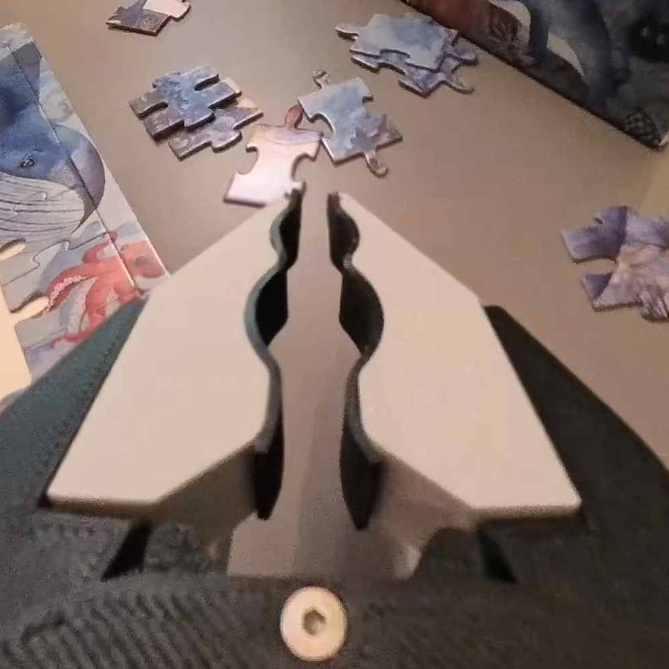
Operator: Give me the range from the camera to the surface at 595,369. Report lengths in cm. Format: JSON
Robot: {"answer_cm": 19.2}
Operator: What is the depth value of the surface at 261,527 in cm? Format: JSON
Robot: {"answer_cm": 17.9}
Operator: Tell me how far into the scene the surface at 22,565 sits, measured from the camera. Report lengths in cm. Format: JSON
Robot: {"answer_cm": 6.2}
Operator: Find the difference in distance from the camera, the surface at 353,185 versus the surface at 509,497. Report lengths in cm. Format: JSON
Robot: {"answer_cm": 16.2}
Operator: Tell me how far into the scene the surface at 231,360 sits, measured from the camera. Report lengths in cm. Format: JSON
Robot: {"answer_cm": 8.4}
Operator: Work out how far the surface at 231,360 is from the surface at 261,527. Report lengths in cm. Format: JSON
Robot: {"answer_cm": 10.9}
